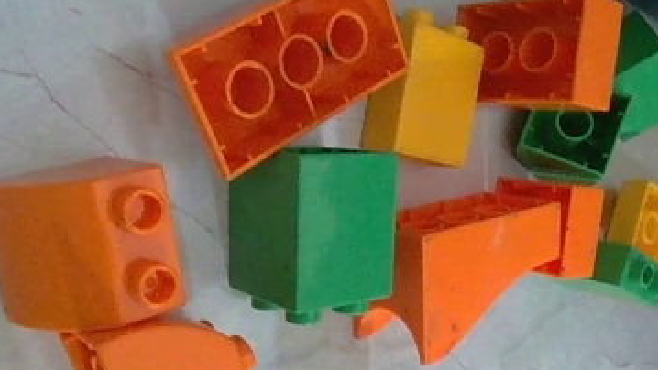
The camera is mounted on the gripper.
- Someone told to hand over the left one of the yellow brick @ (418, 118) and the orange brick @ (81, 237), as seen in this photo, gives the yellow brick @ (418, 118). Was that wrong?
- yes
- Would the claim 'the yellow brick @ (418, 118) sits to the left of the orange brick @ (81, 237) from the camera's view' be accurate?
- no
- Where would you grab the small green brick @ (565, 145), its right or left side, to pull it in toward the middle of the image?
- left
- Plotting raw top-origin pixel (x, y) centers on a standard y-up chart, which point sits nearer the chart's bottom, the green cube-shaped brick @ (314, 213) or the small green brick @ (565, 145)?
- the small green brick
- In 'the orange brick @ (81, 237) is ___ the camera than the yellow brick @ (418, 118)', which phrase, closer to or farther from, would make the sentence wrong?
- farther from
